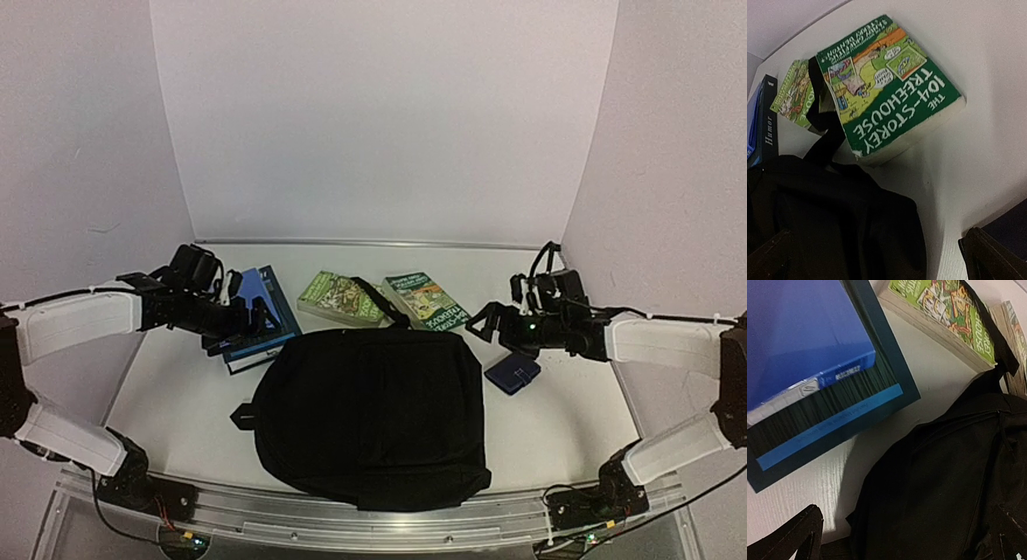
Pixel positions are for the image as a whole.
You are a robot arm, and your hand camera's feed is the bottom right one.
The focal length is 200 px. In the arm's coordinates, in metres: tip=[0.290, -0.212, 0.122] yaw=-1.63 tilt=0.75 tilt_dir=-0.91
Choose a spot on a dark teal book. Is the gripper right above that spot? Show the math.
Dark teal book: at (843, 420)
Where the gripper would land: (841, 468)
Error right in the image ≈ -0.007 m
Error up in the image ≈ 0.050 m
Image right, in the arm's axes = (cos(yaw), sin(yaw)) = (cos(-1.63), sin(-1.63)) = (-0.059, -0.998)
Image up, in the arm's axes = (-sin(yaw), cos(yaw)) = (0.998, -0.059)
Move = error right × image right + error up × image up = -0.007 × (-0.059, -0.998) + 0.050 × (0.998, -0.059) = (0.050, 0.004) m
Goal = tip + move = (0.290, -0.212) + (0.050, 0.004) = (0.340, -0.208) m
Distance to move = √(0.050² + 0.004²) = 0.050 m
Lined up (within 0.02 m)? 0.050 ≥ 0.02, so no
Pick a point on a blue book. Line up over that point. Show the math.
Blue book: at (785, 344)
Where the gripper would land: (841, 468)
Error right in the image ≈ -0.059 m
Error up in the image ≈ 0.104 m
Image right, in the arm's axes = (cos(yaw), sin(yaw)) = (cos(-1.63), sin(-1.63)) = (-0.059, -0.998)
Image up, in the arm's axes = (-sin(yaw), cos(yaw)) = (0.998, -0.059)
Move = error right × image right + error up × image up = -0.059 × (-0.059, -0.998) + 0.104 × (0.998, -0.059) = (0.107, 0.053) m
Goal = tip + move = (0.290, -0.212) + (0.107, 0.053) = (0.397, -0.159) m
Distance to move = √(0.107² + 0.053²) = 0.119 m
Already lined up (within 0.02 m)? 0.119 ≥ 0.02, so no
